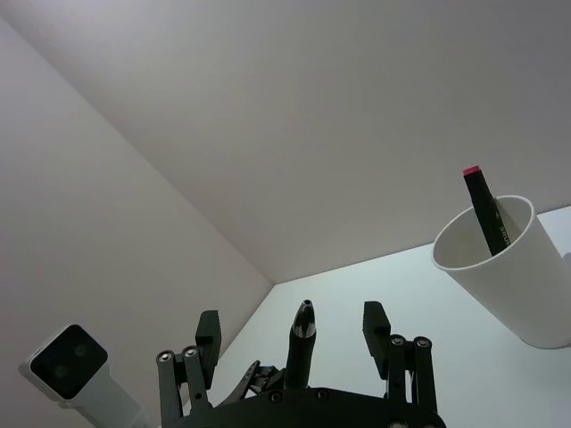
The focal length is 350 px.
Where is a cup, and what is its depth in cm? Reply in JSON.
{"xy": [508, 285], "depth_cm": 26.4}
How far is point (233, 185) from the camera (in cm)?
74.9
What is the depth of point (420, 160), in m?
0.466
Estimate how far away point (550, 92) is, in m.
0.336
